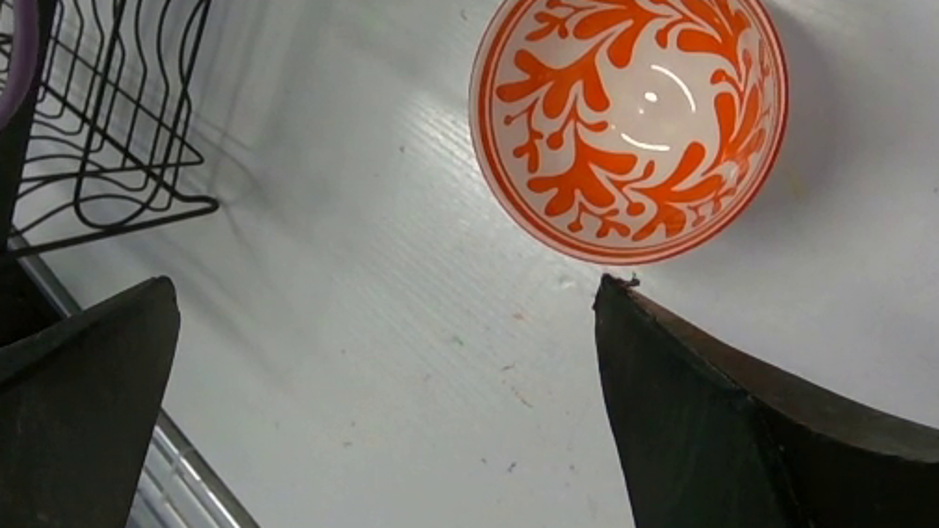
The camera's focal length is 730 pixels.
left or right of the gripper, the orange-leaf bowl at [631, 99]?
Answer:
Right.
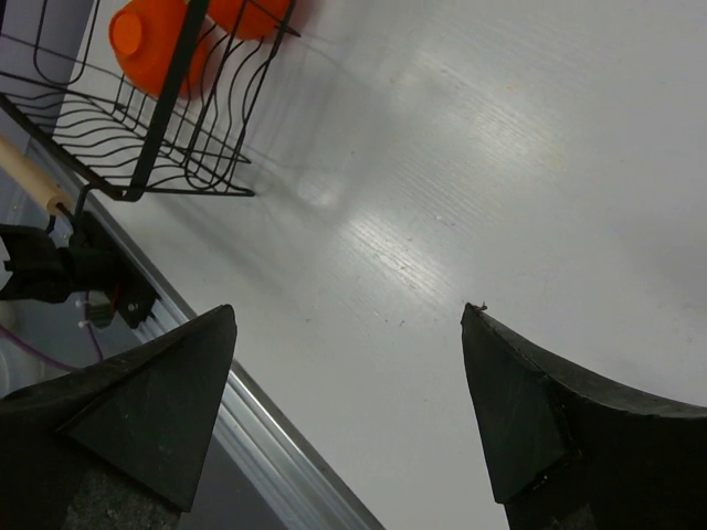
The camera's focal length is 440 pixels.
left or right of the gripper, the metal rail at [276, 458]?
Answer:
Left.
